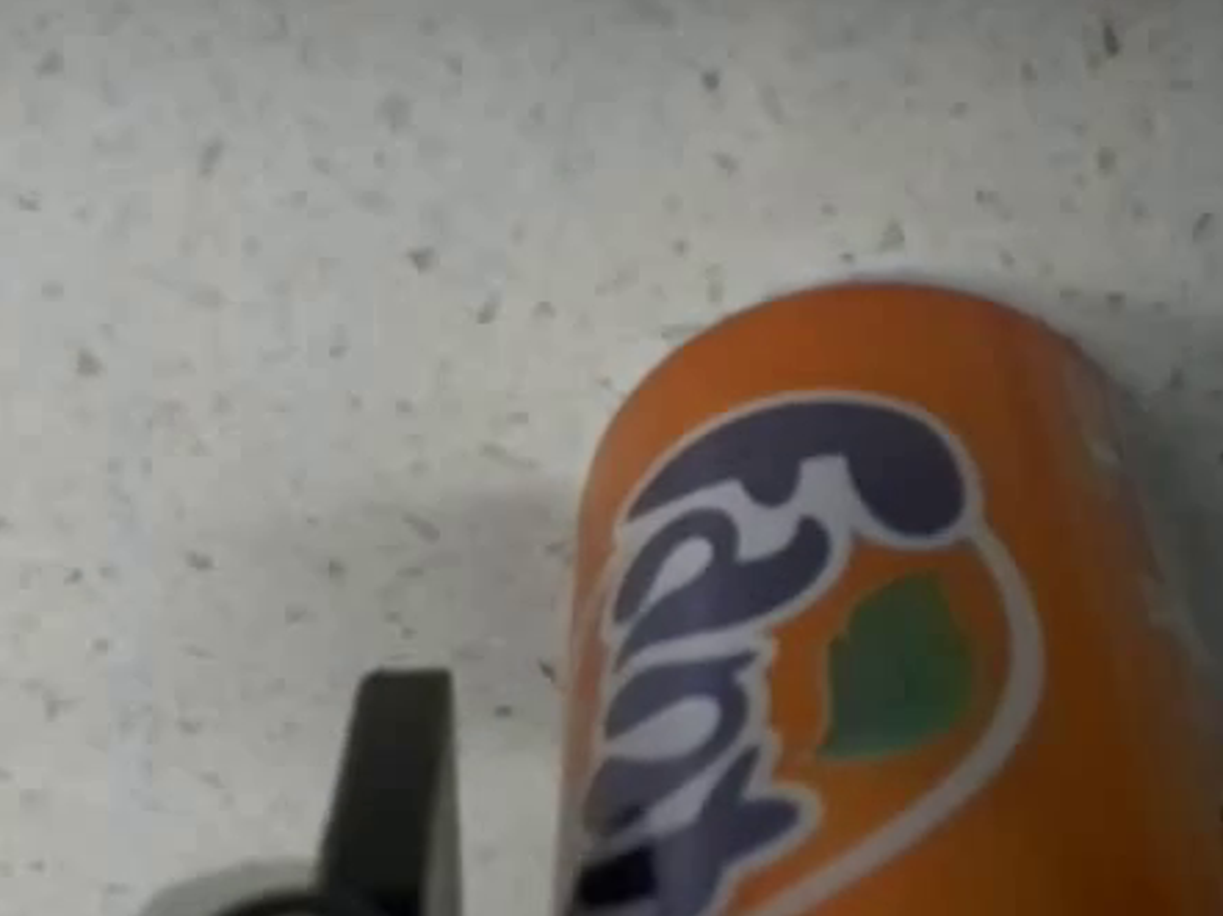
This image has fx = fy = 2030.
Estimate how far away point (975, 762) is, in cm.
14.0
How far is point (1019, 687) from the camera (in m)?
0.15
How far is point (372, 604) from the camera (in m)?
0.21
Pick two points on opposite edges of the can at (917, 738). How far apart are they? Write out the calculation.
Real size ≈ 5.0 cm
Opposite edges: (566, 752), (1219, 726)
Size in the image = √((1219 - 566)² + (752 - 726)²) = 654 px
